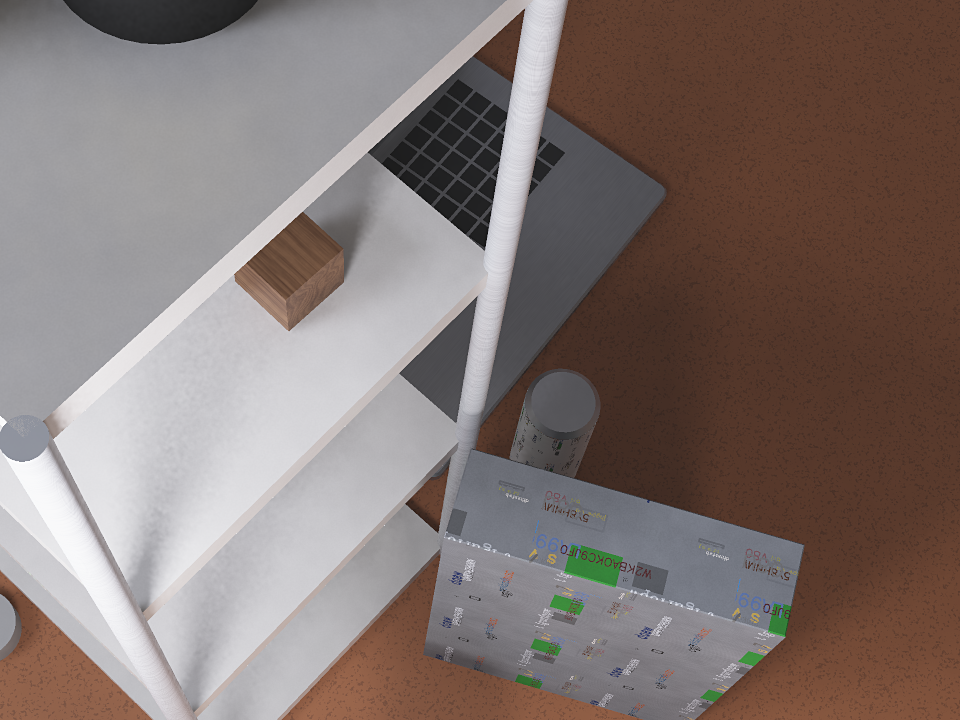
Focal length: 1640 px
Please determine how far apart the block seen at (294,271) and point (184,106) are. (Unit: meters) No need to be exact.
Approx. 0.21 metres.

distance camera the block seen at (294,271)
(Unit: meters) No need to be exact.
Approx. 0.73 metres.

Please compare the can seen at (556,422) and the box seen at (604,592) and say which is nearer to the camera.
The box.

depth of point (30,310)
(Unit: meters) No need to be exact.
Approx. 0.49 metres.

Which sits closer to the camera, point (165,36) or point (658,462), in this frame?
Point (165,36).

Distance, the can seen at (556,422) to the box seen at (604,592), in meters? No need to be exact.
Approx. 0.23 metres.

